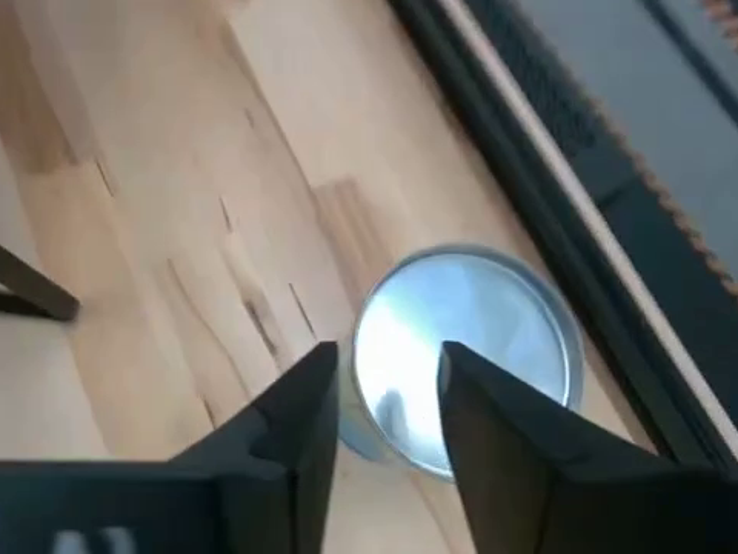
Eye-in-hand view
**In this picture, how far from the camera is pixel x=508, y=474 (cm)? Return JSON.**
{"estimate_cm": 7.4}

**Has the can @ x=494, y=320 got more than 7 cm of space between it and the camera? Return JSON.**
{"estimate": true}

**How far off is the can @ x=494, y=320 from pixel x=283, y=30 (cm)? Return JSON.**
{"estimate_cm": 21.9}

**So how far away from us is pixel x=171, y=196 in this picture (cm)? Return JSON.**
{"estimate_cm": 24.2}

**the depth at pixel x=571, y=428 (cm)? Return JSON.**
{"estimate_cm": 7.0}

